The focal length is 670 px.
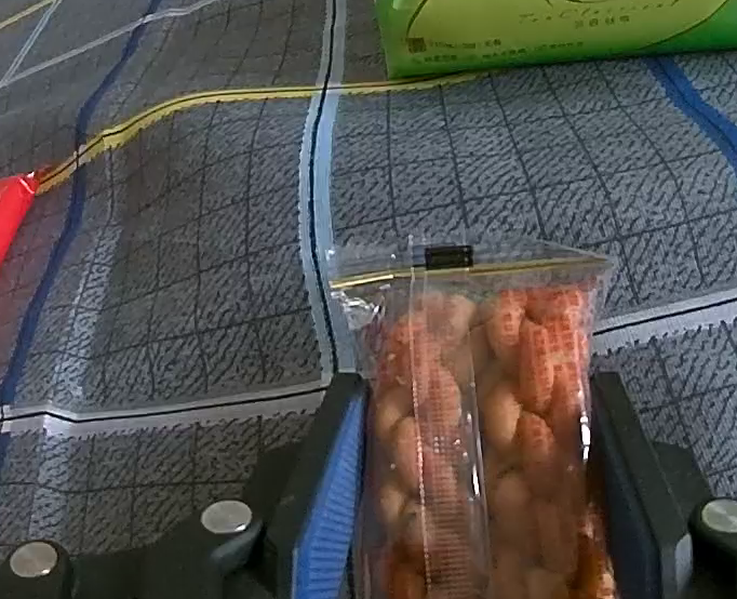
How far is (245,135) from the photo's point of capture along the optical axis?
7.31 inches

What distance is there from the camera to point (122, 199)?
0.206 m

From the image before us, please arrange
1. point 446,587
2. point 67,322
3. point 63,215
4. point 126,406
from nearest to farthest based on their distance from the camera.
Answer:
point 446,587 → point 126,406 → point 67,322 → point 63,215

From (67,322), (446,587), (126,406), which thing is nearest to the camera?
(446,587)

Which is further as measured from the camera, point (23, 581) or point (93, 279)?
point (93, 279)

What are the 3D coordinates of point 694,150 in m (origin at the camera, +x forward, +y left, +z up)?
(0.138, -0.076, 0.034)

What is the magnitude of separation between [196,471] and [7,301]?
0.355ft

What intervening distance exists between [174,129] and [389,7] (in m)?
0.079

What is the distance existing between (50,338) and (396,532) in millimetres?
129

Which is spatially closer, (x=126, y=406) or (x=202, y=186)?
(x=126, y=406)

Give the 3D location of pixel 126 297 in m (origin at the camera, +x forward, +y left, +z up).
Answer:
(0.178, 0.068, -0.001)

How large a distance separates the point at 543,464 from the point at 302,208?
0.091 m

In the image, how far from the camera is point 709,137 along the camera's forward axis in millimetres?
140

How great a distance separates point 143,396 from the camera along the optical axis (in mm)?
158

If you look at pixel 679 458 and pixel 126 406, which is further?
pixel 126 406

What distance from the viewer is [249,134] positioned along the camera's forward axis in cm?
18.6

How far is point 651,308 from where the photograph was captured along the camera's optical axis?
13.1 cm

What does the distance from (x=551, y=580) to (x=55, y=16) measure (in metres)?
0.413

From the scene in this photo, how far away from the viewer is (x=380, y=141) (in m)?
0.167

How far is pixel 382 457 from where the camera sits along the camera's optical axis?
108 mm

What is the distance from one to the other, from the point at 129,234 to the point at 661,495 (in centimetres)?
16.8

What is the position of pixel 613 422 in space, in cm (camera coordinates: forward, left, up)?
(9.6, -3.7, -2.0)

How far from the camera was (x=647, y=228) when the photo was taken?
0.443 ft
